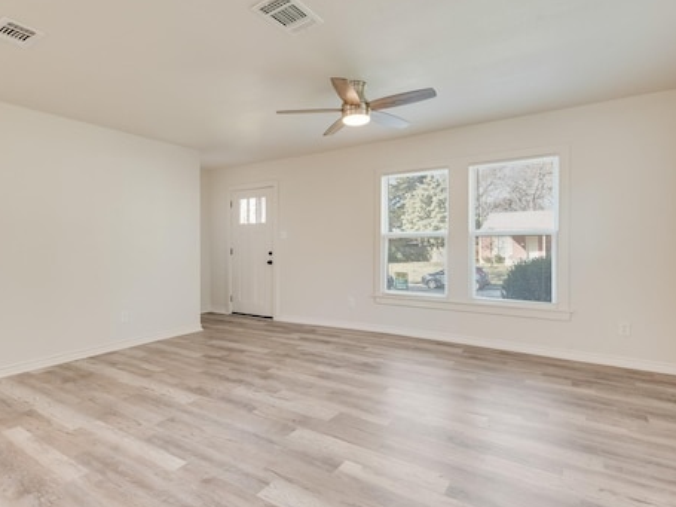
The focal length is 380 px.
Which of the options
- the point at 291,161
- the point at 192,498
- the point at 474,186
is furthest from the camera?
the point at 291,161

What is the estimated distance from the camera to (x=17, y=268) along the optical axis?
3.51 meters

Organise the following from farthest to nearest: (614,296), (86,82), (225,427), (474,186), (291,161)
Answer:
(291,161) > (474,186) > (614,296) > (86,82) > (225,427)

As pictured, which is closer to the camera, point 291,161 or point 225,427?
point 225,427

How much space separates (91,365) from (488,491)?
3.74 meters

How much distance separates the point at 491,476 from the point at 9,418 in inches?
124

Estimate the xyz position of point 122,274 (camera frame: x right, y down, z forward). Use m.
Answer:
(-2.59, 0.25, 4.43)

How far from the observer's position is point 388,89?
3331 mm

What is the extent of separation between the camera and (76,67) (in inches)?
110

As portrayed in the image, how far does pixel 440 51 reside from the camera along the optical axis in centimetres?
269

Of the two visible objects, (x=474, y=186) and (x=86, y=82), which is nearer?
(x=86, y=82)

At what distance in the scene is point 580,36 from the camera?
2.55 meters

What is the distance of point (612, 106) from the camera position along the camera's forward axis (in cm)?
377

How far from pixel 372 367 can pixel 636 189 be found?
3.05m

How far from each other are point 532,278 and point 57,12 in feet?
15.2

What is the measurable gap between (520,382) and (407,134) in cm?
307

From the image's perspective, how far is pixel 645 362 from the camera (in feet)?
12.1

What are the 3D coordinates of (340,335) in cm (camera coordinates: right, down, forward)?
(3, 108, 501)

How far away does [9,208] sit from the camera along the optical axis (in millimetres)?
3464

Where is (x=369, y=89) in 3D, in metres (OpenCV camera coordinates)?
(0.26, -1.43, 3.31)

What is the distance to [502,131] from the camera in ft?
14.1

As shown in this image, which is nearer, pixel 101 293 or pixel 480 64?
pixel 480 64

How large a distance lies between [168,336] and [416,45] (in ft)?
14.4
